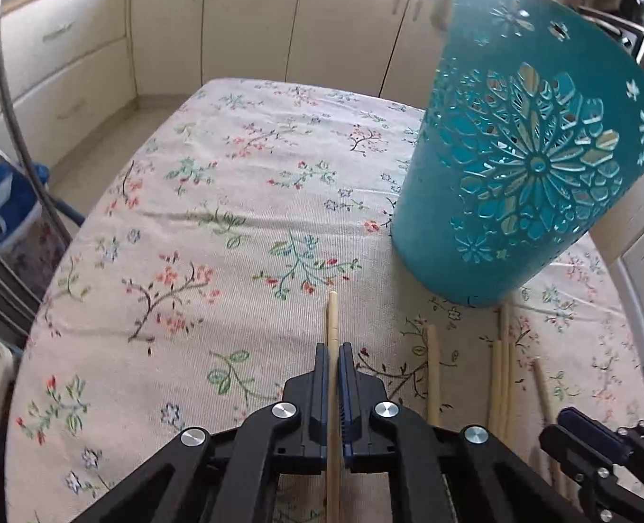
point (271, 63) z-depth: 94.4 cm
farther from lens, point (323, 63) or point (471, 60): point (323, 63)
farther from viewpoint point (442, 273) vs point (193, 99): point (193, 99)
